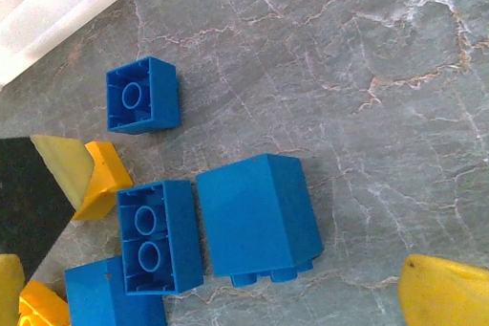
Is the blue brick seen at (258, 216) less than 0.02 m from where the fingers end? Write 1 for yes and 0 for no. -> 0
